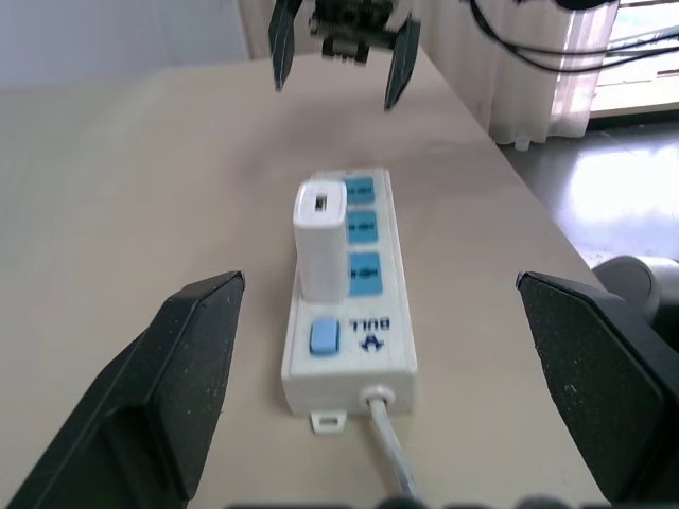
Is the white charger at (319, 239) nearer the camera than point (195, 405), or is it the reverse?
Looks like point (195, 405).
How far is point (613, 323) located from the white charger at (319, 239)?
Close to 13 cm.
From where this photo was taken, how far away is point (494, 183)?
Point (494, 183) sits about 33 cm away.
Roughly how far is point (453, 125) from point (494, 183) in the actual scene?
It comes to 12 cm.
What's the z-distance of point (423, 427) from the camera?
It's 19 cm away.
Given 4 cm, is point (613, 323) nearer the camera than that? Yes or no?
no
